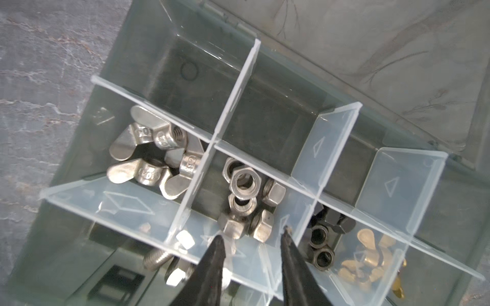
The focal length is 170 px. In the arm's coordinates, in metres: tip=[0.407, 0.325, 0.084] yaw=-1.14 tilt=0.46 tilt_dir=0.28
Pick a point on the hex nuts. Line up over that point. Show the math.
Hex nuts: pixel (245, 182)
Where the gripper would land: (244, 209)
Error right in the image: about 0.000 m
Error up in the image: about 0.022 m
Image right, in the arm's axes = (cos(yaw), sin(yaw)) = (cos(-1.14), sin(-1.14)) = (0.418, -0.909)
Image up, in the arm's axes = (-sin(yaw), cos(yaw)) = (0.909, 0.418)
Move = error right * image right + error up * image up = 0.000 * (0.418, -0.909) + 0.022 * (0.909, 0.418) = (0.020, 0.009) m
Target = tip + move = (0.407, 0.325) + (0.020, 0.009) = (0.427, 0.334) m
Distance to move = sqrt(0.020^2 + 0.009^2) = 0.022 m
Lined up already (within 0.02 m)? 0.022 >= 0.02, so no
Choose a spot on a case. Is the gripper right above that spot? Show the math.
Case: pixel (87, 148)
Where the gripper would land: (244, 209)
Error right in the image: about -0.103 m
Error up in the image: about 0.051 m
Image right, in the arm's axes = (cos(yaw), sin(yaw)) = (cos(-1.14), sin(-1.14)) = (0.418, -0.909)
Image up, in the arm's axes = (-sin(yaw), cos(yaw)) = (0.909, 0.418)
Move = error right * image right + error up * image up = -0.103 * (0.418, -0.909) + 0.051 * (0.909, 0.418) = (0.003, 0.115) m
Target = tip + move = (0.407, 0.325) + (0.003, 0.115) = (0.410, 0.440) m
Distance to move = sqrt(0.003^2 + 0.115^2) = 0.115 m
Lined up (within 0.02 m)? 0.115 >= 0.02, so no
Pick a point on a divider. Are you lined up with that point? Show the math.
Divider: pixel (127, 204)
Where the gripper would land: (244, 209)
Error right in the image: about -0.081 m
Error up in the image: about 0.014 m
Image right, in the arm's axes = (cos(yaw), sin(yaw)) = (cos(-1.14), sin(-1.14)) = (0.418, -0.909)
Image up, in the arm's axes = (-sin(yaw), cos(yaw)) = (0.909, 0.418)
Move = error right * image right + error up * image up = -0.081 * (0.418, -0.909) + 0.014 * (0.909, 0.418) = (-0.021, 0.079) m
Target = tip + move = (0.407, 0.325) + (-0.021, 0.079) = (0.386, 0.404) m
Distance to move = sqrt((-0.021)^2 + 0.079^2) = 0.082 m
Lined up (within 0.02 m)? 0.082 >= 0.02, so no
